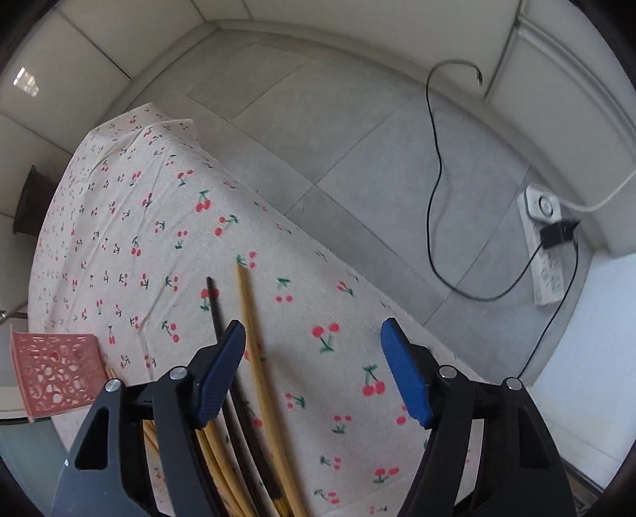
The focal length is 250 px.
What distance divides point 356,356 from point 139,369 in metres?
0.168

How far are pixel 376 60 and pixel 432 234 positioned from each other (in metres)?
0.466

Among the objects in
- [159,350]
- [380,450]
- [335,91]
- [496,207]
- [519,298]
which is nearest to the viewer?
[380,450]

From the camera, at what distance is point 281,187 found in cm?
44.0

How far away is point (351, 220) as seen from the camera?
1.326ft

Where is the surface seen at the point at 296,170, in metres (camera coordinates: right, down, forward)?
(-0.033, -0.175, 0.440)

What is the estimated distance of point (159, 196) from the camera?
0.166 m

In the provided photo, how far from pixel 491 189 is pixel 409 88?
0.966 ft

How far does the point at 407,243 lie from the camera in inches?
14.94

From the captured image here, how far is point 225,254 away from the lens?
14.3 centimetres

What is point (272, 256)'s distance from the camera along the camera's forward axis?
0.137m

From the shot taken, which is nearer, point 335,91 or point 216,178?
point 216,178

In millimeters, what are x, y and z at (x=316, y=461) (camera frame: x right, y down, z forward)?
(1, 119, 112)

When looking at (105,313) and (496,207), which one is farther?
(496,207)

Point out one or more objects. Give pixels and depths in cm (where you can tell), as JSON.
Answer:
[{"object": "basket", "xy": [56, 370]}, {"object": "bamboo chopstick", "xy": [251, 334]}, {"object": "power strip", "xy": [549, 247]}, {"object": "black cable", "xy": [431, 197]}, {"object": "black chopstick", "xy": [217, 310], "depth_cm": 13.8}]

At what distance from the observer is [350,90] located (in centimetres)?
45.1

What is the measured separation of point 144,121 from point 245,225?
1.025 ft

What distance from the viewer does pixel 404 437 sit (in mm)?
105
